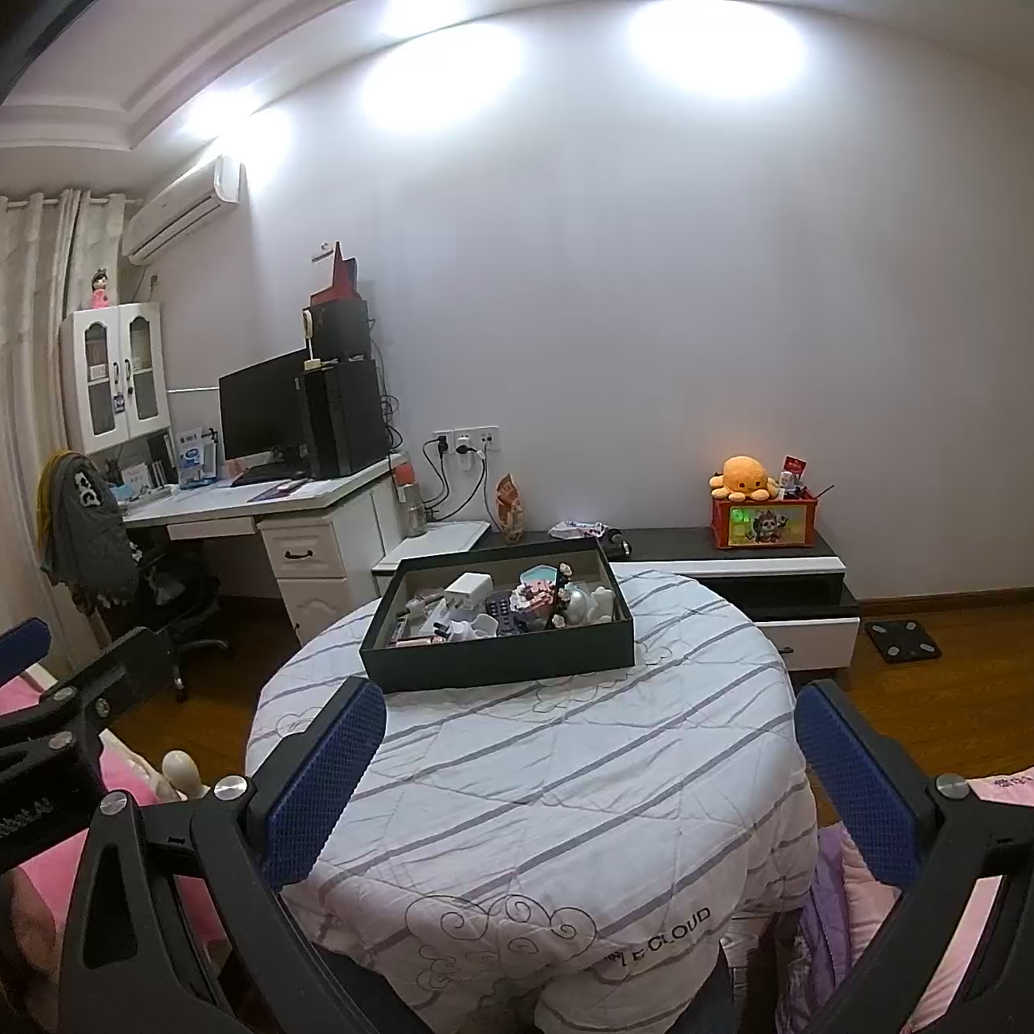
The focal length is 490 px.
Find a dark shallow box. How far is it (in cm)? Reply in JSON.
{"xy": [588, 647], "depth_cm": 47.9}
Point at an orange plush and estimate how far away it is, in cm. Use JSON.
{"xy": [744, 479], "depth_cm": 143.5}
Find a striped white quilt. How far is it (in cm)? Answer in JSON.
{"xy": [557, 845], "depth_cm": 29.3}
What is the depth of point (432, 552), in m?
1.572
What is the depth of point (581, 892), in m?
0.258
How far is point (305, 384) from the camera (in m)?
1.320
